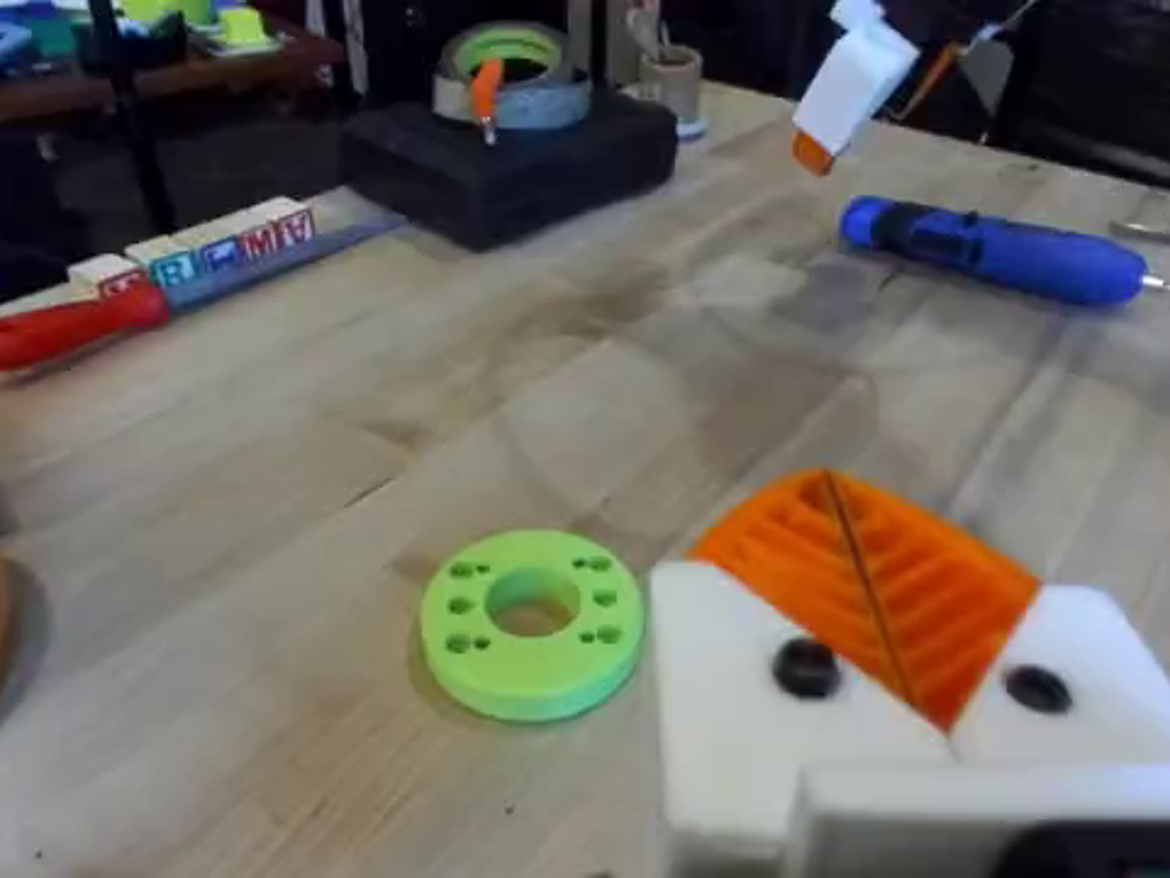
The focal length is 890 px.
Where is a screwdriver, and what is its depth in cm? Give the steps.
Pixel: (1063, 267)
Edge pixels: (1005, 285), (1017, 223)
Apparent size = sqrt((1017 - 1005)^2 + (285 - 223)^2) = 63 px
Real size ≈ 4.3 cm
Distance from the camera = focal length * real size / apparent size = 890 * 4.3 / 63 = 60.7 cm
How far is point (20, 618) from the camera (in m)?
0.362
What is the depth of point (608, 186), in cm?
71.4
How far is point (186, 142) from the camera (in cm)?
314.8
